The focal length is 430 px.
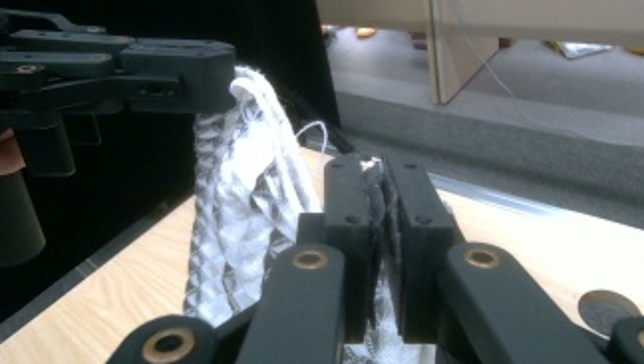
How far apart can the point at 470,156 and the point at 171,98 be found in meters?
1.55

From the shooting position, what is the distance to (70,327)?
522 millimetres

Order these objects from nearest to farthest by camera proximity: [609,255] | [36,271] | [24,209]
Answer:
[24,209], [609,255], [36,271]

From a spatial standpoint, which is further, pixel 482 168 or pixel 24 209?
pixel 482 168

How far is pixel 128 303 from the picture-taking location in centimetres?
53.0

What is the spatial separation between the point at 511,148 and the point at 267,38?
944 mm

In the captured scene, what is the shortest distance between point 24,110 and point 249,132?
7.6 centimetres

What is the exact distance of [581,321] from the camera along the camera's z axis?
38.4 centimetres

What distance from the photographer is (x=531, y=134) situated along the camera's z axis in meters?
1.53

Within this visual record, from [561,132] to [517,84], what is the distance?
37.0 cm

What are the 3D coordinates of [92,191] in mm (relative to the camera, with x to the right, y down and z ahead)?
(-575, 24, 1092)

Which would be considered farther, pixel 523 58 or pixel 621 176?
pixel 523 58

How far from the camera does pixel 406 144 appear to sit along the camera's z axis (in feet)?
5.69

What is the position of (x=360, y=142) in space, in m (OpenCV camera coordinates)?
(0.161, -0.166, 1.787)

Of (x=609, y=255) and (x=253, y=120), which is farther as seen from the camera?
(x=609, y=255)

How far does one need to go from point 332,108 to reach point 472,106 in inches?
23.64

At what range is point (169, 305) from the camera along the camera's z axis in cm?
51.2

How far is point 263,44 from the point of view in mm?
1459

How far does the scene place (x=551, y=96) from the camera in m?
1.67

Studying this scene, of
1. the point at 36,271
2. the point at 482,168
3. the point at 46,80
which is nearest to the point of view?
the point at 46,80

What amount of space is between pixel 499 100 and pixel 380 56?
0.77m

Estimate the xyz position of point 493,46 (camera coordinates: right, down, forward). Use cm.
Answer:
(80.7, -63.5, 197.7)

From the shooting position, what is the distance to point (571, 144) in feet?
4.75
